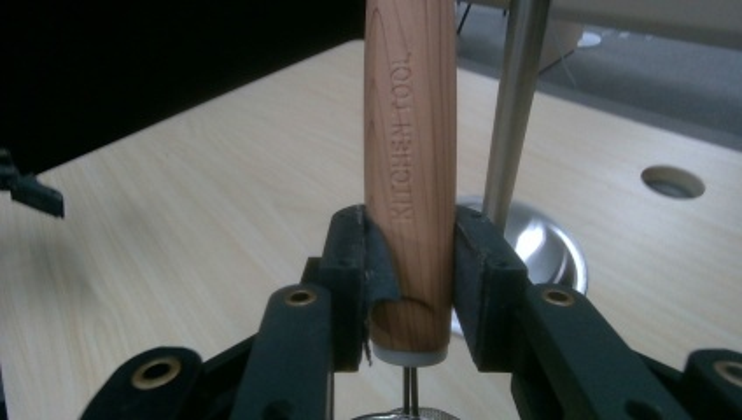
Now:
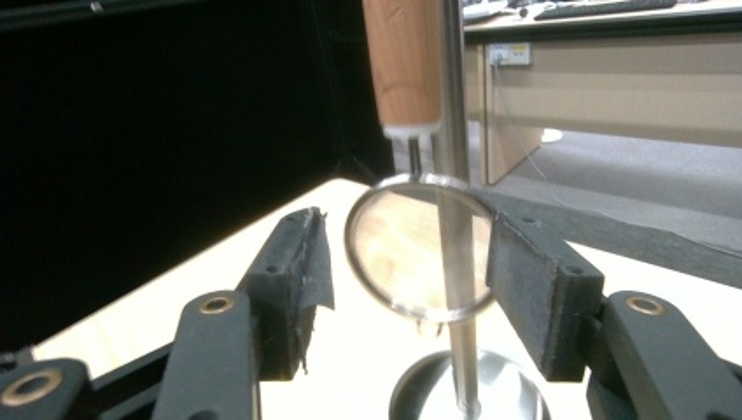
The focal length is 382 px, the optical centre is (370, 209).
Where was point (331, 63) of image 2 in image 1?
out of view
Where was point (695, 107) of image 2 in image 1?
out of view
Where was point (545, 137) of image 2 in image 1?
[581, 42]
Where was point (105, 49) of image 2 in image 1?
out of view
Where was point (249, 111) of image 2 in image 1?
out of view
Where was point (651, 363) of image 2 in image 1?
on the gripper
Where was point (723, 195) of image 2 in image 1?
out of view
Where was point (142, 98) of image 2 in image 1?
out of view
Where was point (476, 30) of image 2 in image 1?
out of view
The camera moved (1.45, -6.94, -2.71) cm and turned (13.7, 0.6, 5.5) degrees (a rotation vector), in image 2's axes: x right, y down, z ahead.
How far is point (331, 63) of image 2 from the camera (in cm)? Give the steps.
Same point in image 1: out of view, so can't triangulate
Depth by eye ≈ 141.8 cm
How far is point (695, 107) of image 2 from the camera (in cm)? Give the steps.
Same point in image 1: out of view, so can't triangulate
Depth by eye ≈ 122.9 cm
